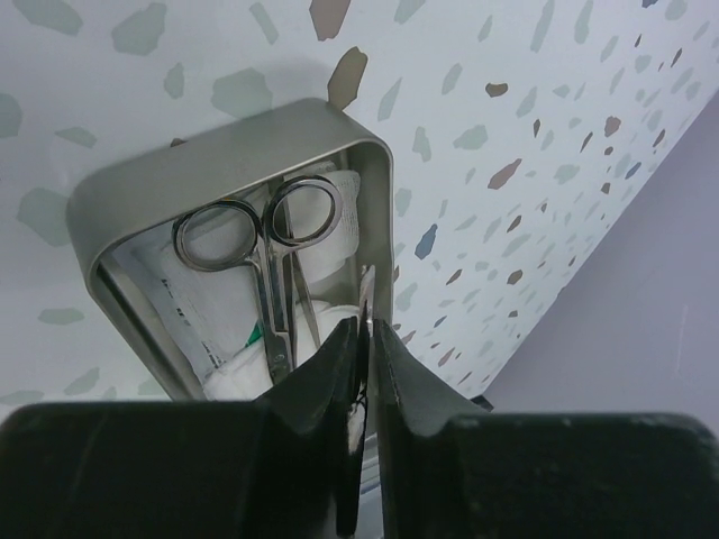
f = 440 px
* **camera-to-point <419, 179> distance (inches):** 7.5
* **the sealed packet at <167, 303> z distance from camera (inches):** 5.6
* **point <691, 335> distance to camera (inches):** 14.4
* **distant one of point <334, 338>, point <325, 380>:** point <334, 338>
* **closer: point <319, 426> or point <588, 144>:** point <319, 426>
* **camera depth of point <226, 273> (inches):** 5.6
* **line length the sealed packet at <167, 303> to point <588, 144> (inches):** 9.5
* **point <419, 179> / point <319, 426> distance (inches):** 5.7
